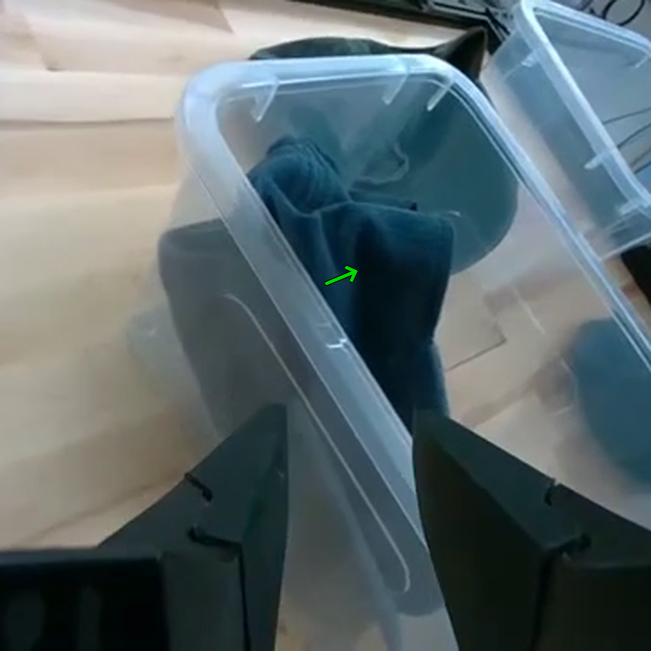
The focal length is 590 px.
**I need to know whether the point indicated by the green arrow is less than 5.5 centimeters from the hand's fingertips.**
No.

